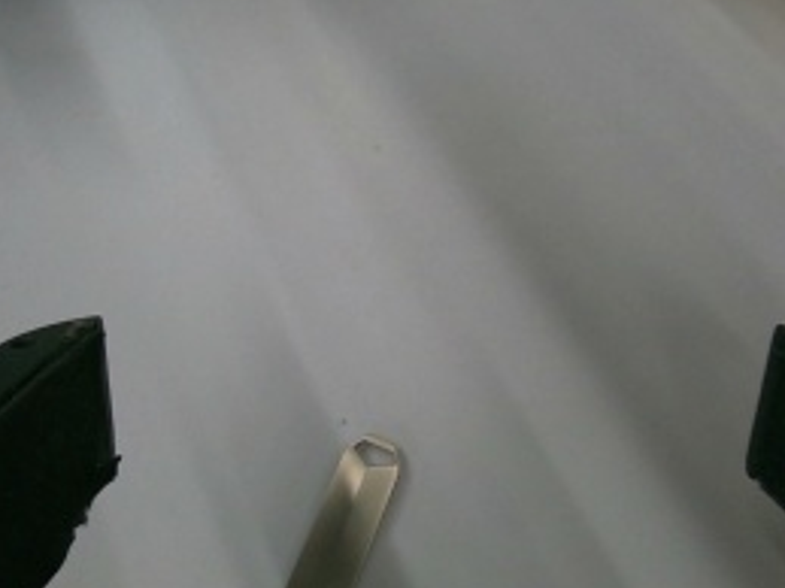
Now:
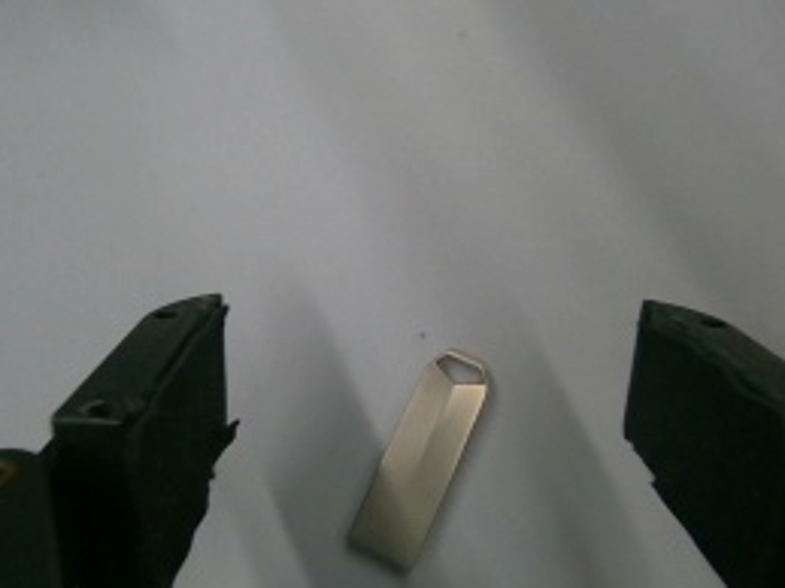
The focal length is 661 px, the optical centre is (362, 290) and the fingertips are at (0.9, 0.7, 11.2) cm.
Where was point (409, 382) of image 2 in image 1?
[330, 464]
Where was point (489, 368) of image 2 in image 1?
[402, 451]
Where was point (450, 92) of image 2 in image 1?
[366, 200]
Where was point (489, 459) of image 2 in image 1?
[402, 533]
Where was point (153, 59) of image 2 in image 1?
[105, 177]
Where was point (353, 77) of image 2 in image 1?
[281, 189]
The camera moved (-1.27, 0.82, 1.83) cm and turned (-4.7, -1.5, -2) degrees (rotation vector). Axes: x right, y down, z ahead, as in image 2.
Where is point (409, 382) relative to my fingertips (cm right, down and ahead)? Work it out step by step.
Same point in image 1: (330, 464)
Lens distortion: small
Corrected for the turn = (330, 464) rotated by (4.7, 1.5, 2) degrees = (343, 406)
Shift in x = 343 − 409 = -66 px
Pixels from centre = 343 − 362 = -19 px
Depth = (focal length × move right − pixels from centre × move ahead) / shift = (661 × (-1.27) − (-19) × 1.83) / (-66) = (-839.47 − (-34.77)) / (-66) = -804.7 / (-66) = 12.2 cm
Right of the camera = (x − centre x) × depth / focal length = (409 − 362) × 12.2 / 661 = 0.9 cm
Down from the camera = (y − centre y) × depth / focal length = (382 − 290) × 12.2 / 661 = 1.7 cm
Offset = (right, down, depth) − fingertips = (0.9, 1.7, 12.2) − (0.9, 0.7, 11.2) = (0.0, 1.0, 1.0) cm
Between the fingers? maybe
